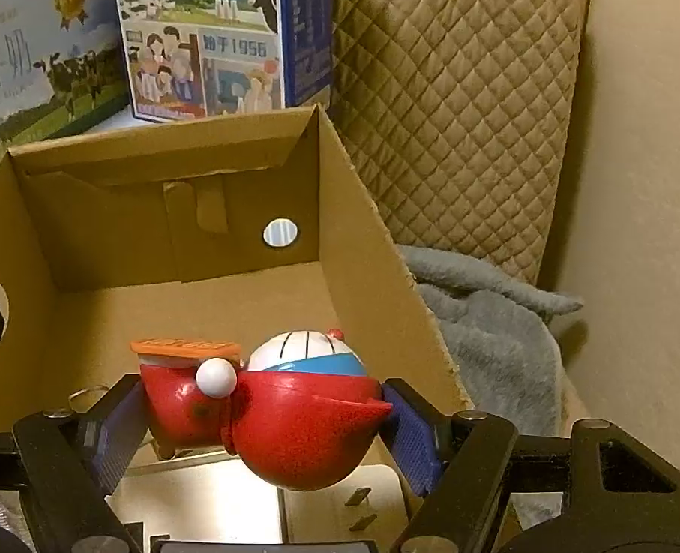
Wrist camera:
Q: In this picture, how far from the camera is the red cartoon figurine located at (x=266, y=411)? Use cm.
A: 12.3 cm.
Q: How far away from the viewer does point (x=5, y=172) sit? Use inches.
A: 12.0 in.
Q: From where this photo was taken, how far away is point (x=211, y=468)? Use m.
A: 0.252 m.
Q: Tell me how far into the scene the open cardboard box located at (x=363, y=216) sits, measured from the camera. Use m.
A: 0.279 m.
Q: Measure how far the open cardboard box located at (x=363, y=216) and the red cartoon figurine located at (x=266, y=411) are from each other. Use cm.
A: 17.0 cm.
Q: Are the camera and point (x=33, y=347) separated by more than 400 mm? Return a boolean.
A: False
